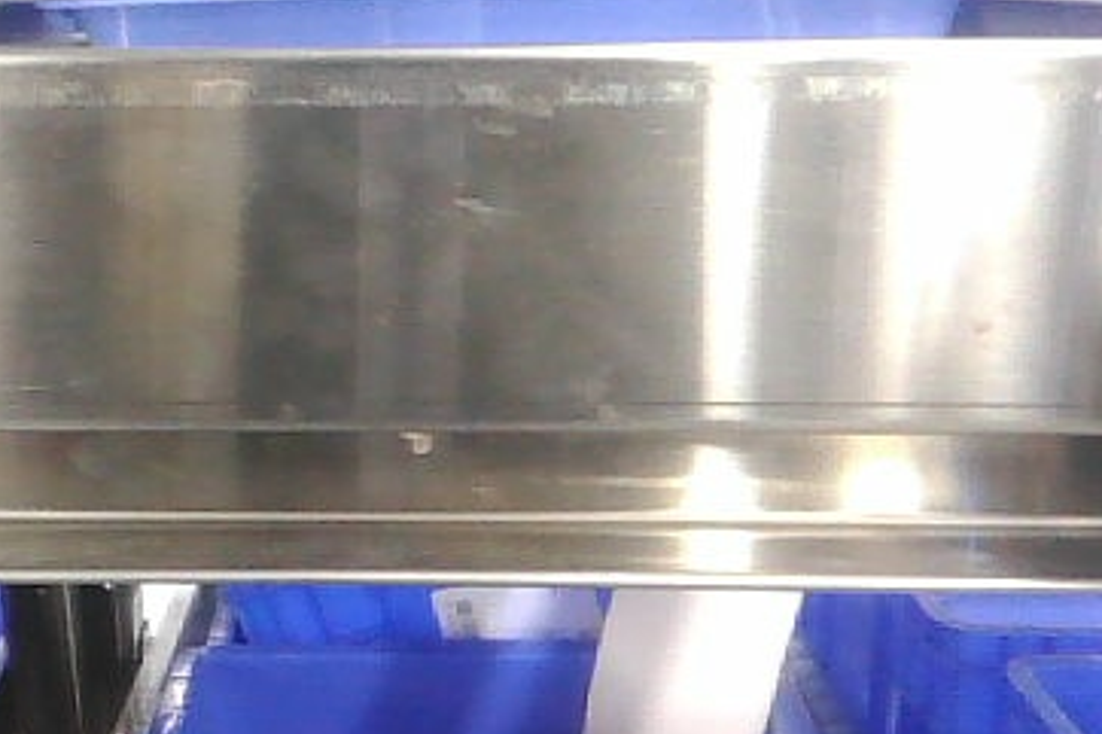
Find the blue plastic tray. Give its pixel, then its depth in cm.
(875, 1), 49.5 cm
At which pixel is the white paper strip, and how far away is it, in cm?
(686, 683), 84.1 cm
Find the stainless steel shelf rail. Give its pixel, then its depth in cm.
(887, 315), 26.5 cm
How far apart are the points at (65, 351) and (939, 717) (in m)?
0.85
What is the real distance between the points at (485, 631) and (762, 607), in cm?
17.9
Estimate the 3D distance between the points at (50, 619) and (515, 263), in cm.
104.6
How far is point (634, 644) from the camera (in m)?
0.86
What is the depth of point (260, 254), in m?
0.27
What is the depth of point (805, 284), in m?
0.26
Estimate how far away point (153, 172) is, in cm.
26.4
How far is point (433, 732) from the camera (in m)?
0.89
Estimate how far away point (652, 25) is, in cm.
49.8
